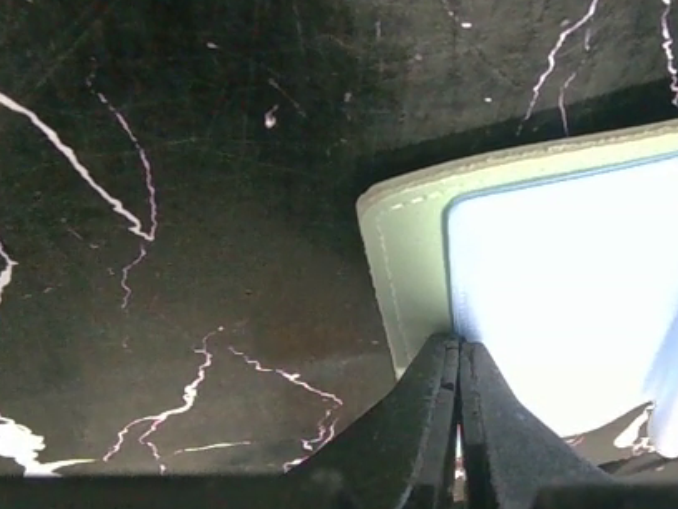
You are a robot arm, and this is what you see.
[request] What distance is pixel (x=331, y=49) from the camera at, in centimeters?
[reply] Around 9.0 cm.
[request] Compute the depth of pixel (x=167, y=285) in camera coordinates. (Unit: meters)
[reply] 0.118 m from the camera.
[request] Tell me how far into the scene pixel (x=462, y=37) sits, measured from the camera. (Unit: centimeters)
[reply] Pixel (x=462, y=37) sits about 9.2 cm away.
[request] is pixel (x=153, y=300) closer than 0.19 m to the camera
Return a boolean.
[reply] true
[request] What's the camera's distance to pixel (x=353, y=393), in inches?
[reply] Its depth is about 6.3 in.
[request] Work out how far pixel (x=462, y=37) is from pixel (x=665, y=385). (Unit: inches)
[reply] It comes to 4.9 in.
